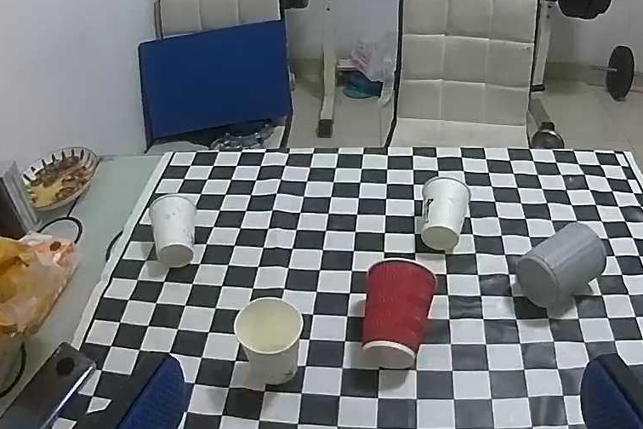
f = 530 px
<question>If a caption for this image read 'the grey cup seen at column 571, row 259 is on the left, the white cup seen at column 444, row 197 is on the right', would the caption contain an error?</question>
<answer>yes</answer>
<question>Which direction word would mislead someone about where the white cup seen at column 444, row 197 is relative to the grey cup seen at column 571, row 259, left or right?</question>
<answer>right</answer>
